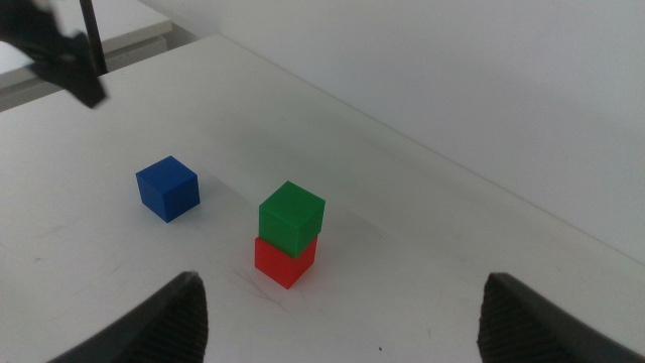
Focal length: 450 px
[INFO] the green cube at (292,210) forward offset from fingertips along the approach axis: 31.3 cm
[INFO] forward gripper travel left to the red cube at (283,267): 32.4 cm
[INFO] side shift to align with the red cube at (283,267): Left: 4.7 cm
[INFO] side offset from the gripper to the green cube at (292,210): Left: 3.5 cm
